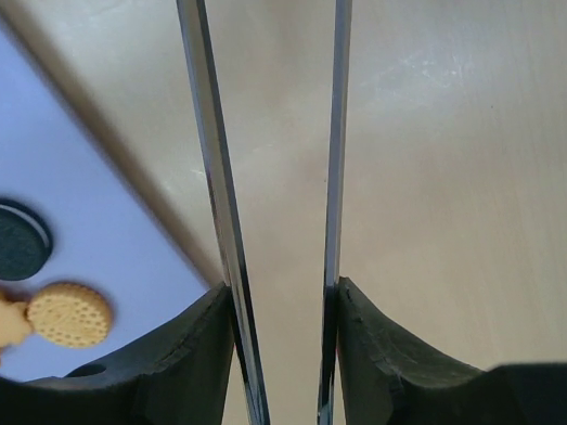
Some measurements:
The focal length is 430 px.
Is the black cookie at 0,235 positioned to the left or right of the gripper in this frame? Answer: From the hand's current position, the black cookie at 0,235 is to the left.
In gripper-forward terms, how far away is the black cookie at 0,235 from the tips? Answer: Projected onto the approach axis, the distance from the fingertips to the black cookie at 0,235 comes to 5.6 cm.
